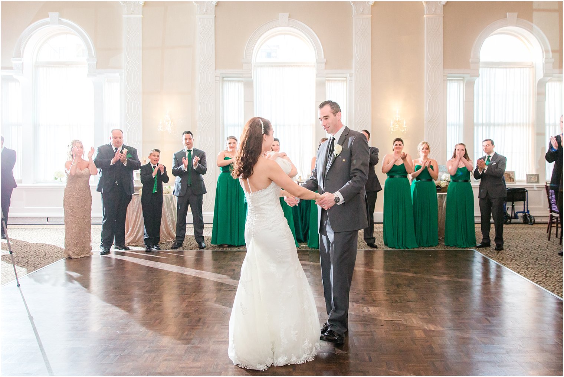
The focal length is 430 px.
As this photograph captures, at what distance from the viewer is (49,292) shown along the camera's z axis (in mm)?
4352

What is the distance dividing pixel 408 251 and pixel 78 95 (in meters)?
8.61

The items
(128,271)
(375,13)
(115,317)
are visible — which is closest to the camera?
(115,317)

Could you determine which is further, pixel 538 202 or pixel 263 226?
pixel 538 202

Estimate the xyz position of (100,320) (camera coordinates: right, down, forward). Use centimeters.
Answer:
(-148, 108, 356)

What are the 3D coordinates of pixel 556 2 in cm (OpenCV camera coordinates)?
(499, -337, 789)

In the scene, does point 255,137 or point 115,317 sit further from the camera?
point 115,317

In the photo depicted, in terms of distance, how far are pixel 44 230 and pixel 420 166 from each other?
7417 mm

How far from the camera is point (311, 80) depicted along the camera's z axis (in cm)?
1042

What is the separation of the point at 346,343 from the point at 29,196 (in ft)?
31.6

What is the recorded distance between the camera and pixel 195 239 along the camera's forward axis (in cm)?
725

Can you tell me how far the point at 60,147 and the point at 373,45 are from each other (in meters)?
7.88

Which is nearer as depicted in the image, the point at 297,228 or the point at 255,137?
the point at 255,137

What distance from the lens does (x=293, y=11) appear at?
9938mm

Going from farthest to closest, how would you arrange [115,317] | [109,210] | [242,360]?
1. [109,210]
2. [115,317]
3. [242,360]

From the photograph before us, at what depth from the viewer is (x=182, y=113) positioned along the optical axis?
9922mm

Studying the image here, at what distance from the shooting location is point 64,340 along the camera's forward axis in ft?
10.4

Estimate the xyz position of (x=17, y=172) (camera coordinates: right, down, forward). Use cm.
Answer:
(-637, -39, 1049)

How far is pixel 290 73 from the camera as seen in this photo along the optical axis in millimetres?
10430

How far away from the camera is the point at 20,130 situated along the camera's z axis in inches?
416

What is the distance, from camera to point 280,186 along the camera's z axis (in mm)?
2885

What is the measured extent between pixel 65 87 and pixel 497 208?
9.84 meters

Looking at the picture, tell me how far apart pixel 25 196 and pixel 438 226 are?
9158mm
